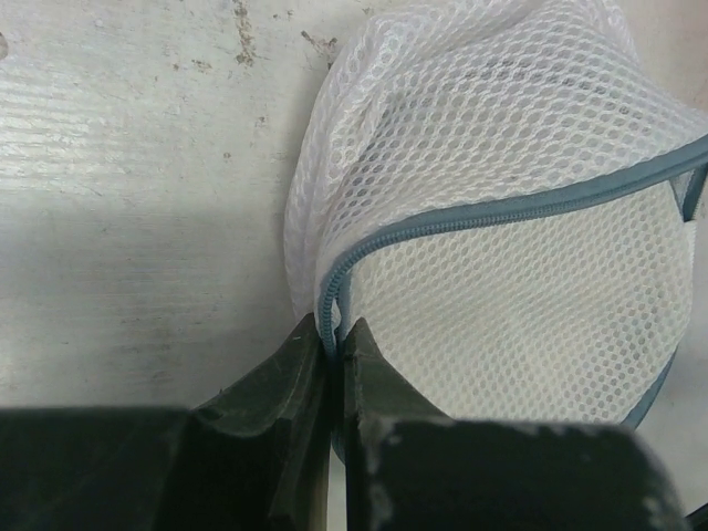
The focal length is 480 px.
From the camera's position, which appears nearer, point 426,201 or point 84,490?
point 84,490

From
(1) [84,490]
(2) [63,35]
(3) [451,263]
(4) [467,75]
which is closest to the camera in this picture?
(1) [84,490]

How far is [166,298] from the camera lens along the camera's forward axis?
134 mm

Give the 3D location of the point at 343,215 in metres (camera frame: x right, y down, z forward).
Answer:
(-0.003, -0.014, 0.131)

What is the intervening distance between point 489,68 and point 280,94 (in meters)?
0.063

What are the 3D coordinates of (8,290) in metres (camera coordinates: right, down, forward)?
(-0.083, 0.006, 0.114)

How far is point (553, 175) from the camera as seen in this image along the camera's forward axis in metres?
0.132

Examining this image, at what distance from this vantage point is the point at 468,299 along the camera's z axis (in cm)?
17.5

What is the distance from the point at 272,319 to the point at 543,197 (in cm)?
8.8

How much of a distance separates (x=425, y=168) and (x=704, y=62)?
27.1cm

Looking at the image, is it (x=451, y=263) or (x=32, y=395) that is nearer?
(x=32, y=395)

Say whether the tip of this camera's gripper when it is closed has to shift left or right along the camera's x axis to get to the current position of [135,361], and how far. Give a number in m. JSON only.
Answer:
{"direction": "left", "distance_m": 0.055}

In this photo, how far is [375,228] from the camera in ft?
0.402

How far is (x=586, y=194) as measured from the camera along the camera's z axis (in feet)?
0.430

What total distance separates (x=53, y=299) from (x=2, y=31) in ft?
0.207

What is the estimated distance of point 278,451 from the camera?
56 mm

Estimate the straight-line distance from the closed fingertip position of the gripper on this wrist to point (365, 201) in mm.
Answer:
41

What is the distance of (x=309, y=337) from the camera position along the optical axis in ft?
0.390

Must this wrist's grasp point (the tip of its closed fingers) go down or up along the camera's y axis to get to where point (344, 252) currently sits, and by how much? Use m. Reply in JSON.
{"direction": "up", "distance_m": 0.022}

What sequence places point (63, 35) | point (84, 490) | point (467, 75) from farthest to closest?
point (467, 75)
point (63, 35)
point (84, 490)

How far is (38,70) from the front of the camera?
113mm

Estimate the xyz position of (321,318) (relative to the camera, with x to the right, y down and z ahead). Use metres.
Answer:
(-0.008, 0.013, 0.118)

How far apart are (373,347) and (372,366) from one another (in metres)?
0.013

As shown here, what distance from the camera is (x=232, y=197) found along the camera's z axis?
0.466 ft

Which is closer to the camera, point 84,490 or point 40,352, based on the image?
point 84,490

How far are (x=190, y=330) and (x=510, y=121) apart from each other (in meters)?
0.110

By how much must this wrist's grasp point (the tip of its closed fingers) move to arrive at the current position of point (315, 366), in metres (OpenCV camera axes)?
(-0.003, 0.003, -0.048)
